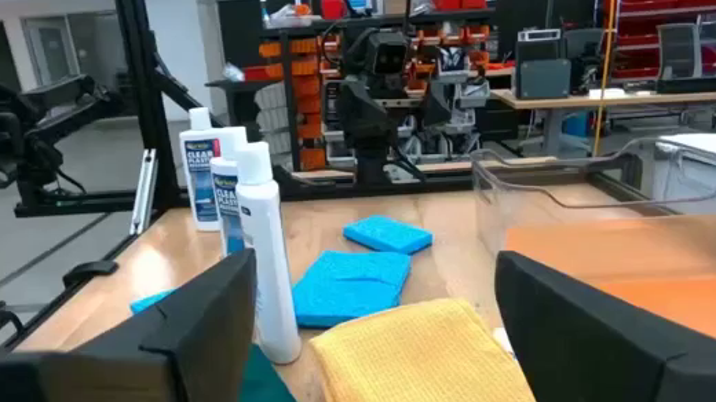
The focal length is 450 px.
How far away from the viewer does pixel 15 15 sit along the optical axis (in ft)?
12.696

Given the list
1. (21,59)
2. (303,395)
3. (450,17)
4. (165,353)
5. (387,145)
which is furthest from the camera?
(21,59)

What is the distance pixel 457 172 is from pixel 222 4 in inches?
154.60

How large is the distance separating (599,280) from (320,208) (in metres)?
0.401

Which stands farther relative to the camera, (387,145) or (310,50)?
(310,50)

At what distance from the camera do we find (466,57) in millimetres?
2496

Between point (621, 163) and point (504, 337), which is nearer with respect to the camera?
point (504, 337)

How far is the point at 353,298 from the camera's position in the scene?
427mm

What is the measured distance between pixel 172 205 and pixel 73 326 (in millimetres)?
343

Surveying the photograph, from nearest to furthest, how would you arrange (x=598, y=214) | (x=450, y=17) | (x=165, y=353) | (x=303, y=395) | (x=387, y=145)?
1. (x=165, y=353)
2. (x=303, y=395)
3. (x=598, y=214)
4. (x=387, y=145)
5. (x=450, y=17)

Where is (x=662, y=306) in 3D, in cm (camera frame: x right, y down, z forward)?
(28.0, 9.7, 42.3)

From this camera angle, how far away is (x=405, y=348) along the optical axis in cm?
30.4

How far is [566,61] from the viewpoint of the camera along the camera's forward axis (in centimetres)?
249.0

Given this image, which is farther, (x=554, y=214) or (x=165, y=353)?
(x=554, y=214)

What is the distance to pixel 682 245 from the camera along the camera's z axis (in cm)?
45.6

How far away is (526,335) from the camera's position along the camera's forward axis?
0.306 feet

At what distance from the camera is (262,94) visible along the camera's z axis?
237.9cm

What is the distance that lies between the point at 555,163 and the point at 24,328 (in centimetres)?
79.0

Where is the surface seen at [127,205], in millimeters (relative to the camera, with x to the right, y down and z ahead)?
(-399, 8, 754)

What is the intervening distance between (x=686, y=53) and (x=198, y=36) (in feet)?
12.543

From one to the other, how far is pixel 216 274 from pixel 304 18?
103.73 inches

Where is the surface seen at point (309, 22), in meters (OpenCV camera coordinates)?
(-0.276, -0.997, 2.472)

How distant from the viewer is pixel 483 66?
2522 mm
